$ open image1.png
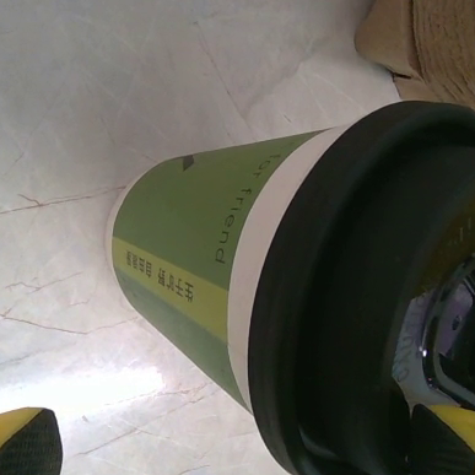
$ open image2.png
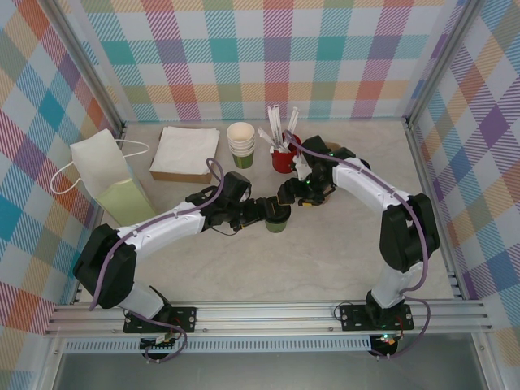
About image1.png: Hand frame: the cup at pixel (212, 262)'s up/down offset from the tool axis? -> 1.0 inches up
